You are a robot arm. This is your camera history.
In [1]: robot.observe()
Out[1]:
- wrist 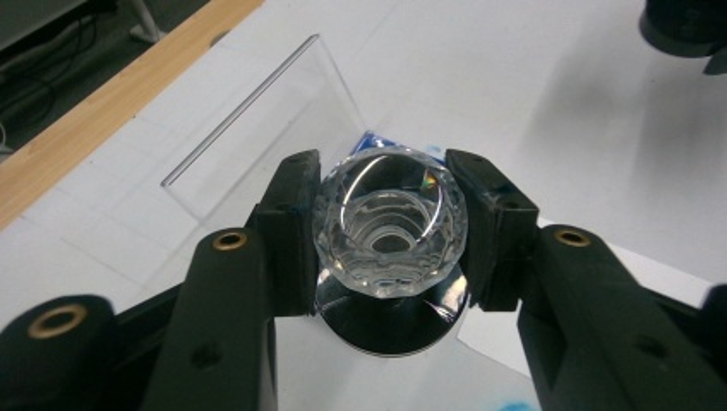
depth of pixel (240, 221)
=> 27.5 centimeters
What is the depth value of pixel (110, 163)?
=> 31.6 centimeters
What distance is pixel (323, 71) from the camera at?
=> 25.7 centimeters
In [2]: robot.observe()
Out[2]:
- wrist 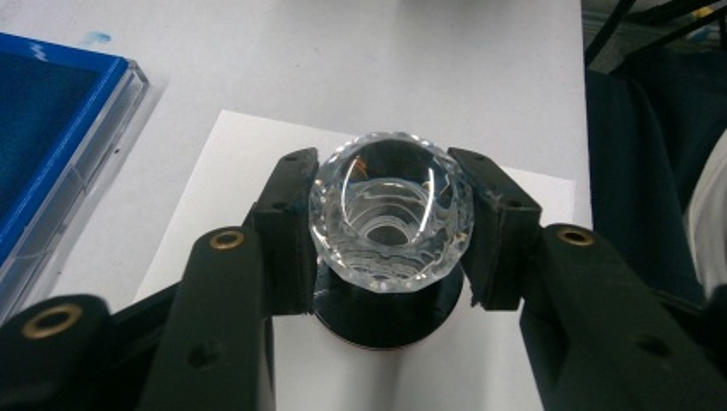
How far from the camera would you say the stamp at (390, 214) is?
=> 9.3 centimeters
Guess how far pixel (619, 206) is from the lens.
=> 21.1 centimeters
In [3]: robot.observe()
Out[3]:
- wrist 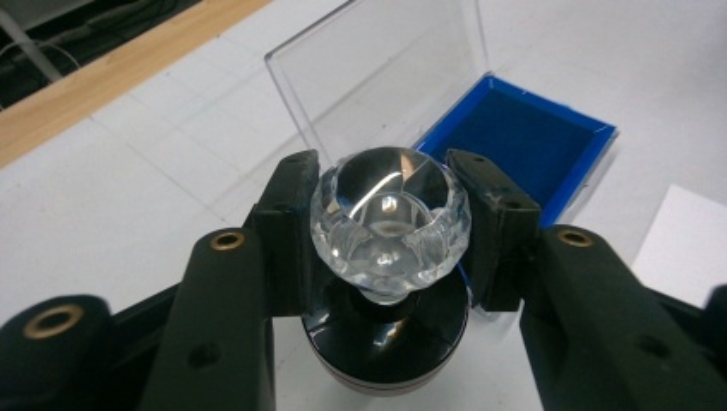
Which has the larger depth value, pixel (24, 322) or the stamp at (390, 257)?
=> The stamp at (390, 257)
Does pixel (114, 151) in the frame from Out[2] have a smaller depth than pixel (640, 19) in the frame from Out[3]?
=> Yes
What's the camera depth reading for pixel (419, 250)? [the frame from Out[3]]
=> 8.6 centimeters
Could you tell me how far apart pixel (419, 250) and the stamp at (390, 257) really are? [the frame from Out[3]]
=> 0.7 centimeters
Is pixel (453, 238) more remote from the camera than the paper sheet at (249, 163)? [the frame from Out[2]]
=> No
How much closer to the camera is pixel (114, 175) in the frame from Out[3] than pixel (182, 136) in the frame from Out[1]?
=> 9.3 centimeters
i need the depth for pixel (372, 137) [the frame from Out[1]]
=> 29.0 centimeters
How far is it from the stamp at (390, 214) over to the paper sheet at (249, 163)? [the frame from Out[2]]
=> 7.9 centimeters
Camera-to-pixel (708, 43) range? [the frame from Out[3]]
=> 27.2 centimeters
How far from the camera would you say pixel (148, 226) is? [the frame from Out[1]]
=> 27.9 centimeters
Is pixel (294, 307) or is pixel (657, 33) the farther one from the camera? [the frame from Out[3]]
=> Pixel (657, 33)
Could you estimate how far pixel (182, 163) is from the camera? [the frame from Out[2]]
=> 14.9 centimeters
